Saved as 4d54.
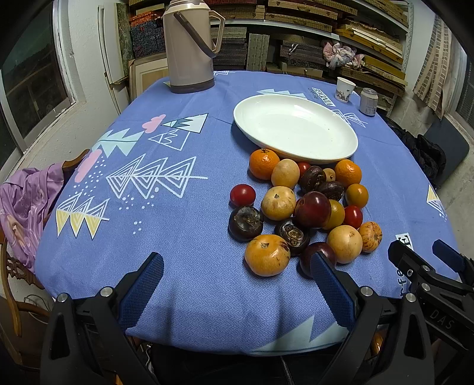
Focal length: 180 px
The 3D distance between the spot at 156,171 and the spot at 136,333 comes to 0.238 m.
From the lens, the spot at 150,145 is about 0.321 m away.
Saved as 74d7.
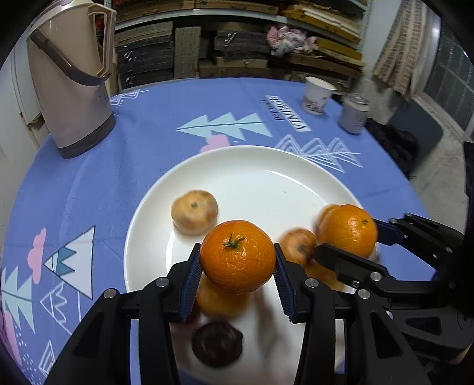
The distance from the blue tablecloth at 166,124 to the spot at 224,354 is 0.351 m.
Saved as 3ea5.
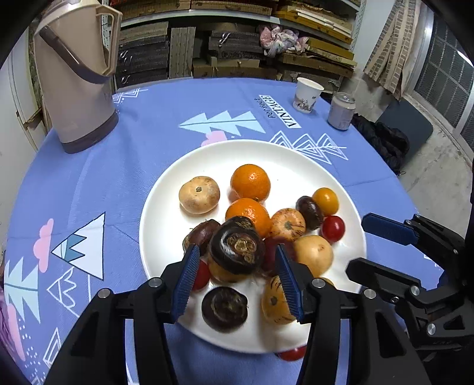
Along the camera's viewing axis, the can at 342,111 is 0.350 m out.
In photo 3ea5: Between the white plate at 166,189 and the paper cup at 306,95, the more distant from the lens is the paper cup.
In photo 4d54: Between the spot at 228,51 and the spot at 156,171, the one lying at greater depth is the spot at 228,51.
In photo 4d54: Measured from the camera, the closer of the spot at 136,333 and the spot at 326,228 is the spot at 136,333.
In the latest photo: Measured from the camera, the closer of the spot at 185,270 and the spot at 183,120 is the spot at 185,270.
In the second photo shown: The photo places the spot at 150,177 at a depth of 0.225 m.
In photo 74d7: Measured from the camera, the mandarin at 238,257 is 0.089 m away.
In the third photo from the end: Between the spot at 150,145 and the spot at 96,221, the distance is 0.182 m.
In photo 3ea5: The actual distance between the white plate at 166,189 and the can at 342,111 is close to 0.422 m.
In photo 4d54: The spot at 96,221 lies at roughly 0.215 m from the camera.
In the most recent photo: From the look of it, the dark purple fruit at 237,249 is 0.127 m from the camera.
